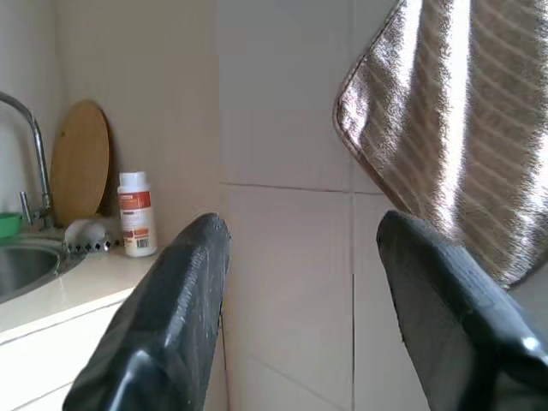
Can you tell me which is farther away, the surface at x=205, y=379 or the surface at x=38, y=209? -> The surface at x=38, y=209
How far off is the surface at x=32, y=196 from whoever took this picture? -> 865 mm
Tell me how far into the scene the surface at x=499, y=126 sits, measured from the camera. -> 274 mm
